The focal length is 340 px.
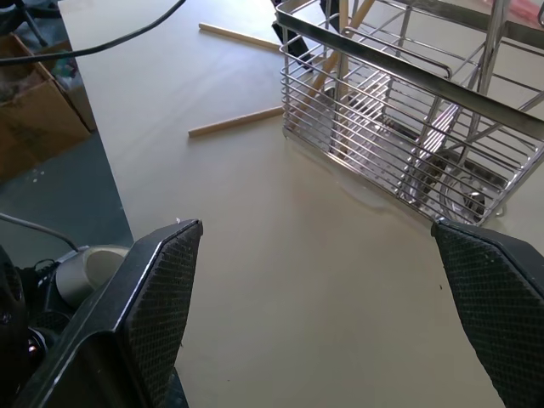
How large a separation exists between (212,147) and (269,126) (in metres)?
0.07

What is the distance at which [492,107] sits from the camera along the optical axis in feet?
0.56

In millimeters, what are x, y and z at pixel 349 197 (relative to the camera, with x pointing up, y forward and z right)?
(7, 322, 80)

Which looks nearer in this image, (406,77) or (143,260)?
(143,260)

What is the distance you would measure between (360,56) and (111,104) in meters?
0.34

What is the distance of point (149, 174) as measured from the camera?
35.6cm

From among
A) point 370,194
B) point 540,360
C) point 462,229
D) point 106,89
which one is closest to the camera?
point 540,360

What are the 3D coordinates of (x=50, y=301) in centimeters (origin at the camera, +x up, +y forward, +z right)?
(-10.8, 36.6, -24.0)

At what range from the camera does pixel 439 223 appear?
0.10 meters

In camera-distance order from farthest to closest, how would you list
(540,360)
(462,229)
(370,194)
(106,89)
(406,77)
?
1. (106,89)
2. (370,194)
3. (406,77)
4. (462,229)
5. (540,360)

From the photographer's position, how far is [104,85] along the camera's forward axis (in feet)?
1.47

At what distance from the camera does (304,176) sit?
34.1 centimetres

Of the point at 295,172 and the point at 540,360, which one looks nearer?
the point at 540,360

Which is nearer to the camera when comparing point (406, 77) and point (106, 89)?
point (406, 77)

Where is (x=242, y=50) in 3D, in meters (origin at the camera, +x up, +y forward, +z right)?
(0.223, 0.480, -0.035)

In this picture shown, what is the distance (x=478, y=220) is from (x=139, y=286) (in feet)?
0.93

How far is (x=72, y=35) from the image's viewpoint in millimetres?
525

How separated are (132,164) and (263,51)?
254 millimetres

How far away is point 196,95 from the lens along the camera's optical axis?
1.402 feet

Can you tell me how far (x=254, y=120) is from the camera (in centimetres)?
39.0

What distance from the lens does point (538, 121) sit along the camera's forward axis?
0.16 metres

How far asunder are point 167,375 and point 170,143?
0.34 metres

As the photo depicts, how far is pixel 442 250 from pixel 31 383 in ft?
0.33
